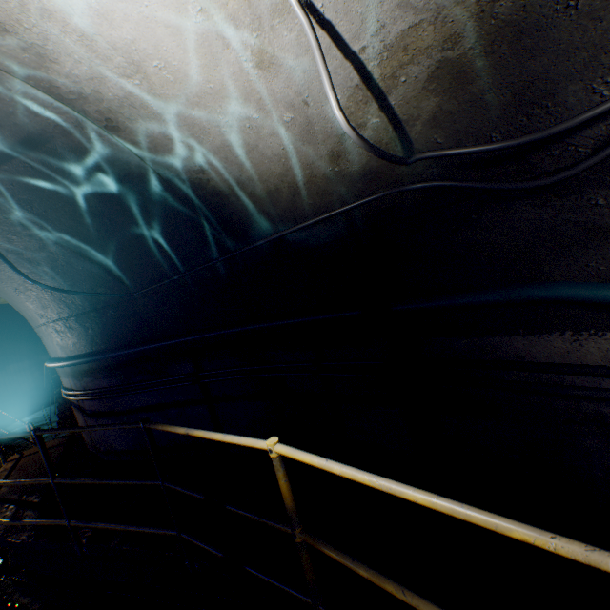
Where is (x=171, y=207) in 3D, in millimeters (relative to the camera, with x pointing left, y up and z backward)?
(1311, 957, -2986)

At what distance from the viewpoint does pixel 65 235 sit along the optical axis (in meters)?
3.39

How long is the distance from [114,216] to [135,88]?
1467 millimetres

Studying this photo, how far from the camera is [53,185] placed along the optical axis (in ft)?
9.44

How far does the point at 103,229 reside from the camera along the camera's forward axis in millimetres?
3277

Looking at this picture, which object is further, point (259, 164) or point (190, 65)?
point (259, 164)

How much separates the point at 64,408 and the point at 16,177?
31.2ft

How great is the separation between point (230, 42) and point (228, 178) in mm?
958

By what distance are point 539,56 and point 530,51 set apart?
0.05m

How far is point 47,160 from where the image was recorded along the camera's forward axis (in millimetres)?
2646

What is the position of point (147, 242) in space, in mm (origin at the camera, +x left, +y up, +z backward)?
(1717, 680, -3320)

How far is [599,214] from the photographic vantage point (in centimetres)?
151

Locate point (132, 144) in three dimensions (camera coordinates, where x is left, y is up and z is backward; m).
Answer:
(1.41, 1.32, -2.50)

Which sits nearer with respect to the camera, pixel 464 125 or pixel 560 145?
pixel 560 145

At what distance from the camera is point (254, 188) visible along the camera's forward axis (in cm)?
255

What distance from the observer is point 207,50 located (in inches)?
70.6

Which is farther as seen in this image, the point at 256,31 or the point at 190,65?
the point at 190,65

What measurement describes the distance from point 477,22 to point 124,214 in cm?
317

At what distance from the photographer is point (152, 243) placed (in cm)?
332

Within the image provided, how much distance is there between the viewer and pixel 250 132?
2.20 metres

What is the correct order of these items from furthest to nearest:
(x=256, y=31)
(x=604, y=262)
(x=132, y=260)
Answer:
(x=132, y=260) → (x=256, y=31) → (x=604, y=262)

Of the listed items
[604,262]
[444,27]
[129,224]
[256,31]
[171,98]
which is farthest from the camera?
[129,224]

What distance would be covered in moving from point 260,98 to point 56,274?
343 cm
